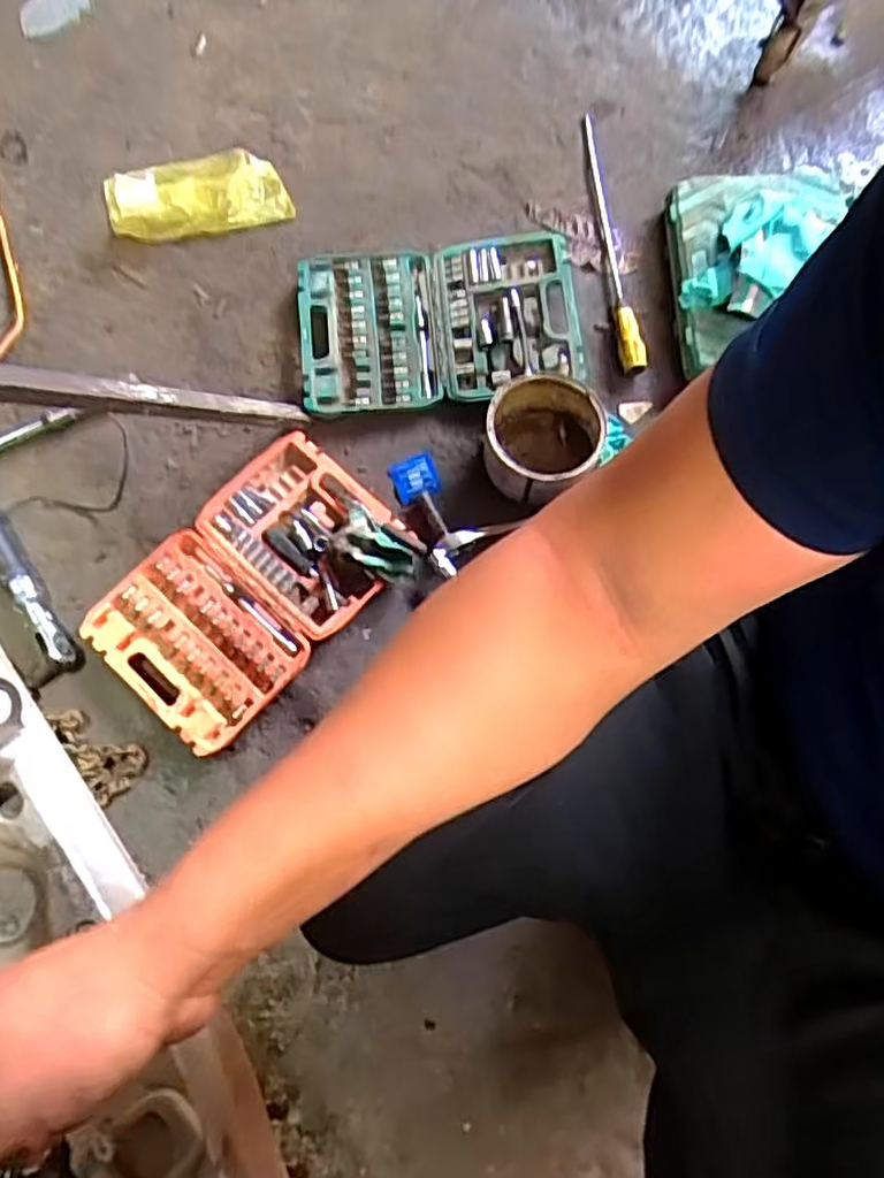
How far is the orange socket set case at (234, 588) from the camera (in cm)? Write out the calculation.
Endpoints: (136, 697), (356, 480)
Physical span ≈ 40.5 cm
Span in the image = sqrt((356 - 136)^2 + (697 - 480)^2) = 309 px
Focal length ≈ 760 px
Depth = focal length * physical span / span in the image = 760 * 40.5 / 309 = 99.6 cm
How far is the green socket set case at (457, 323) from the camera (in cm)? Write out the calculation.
Endpoints: (299, 344), (578, 310)
Physical span ≈ 40.5 cm
Span in the image = sqrt((578 - 299)^2 + (344 - 310)^2) = 281 px
Depth = focal length * physical span / span in the image = 760 * 40.5 / 281 = 109.5 cm
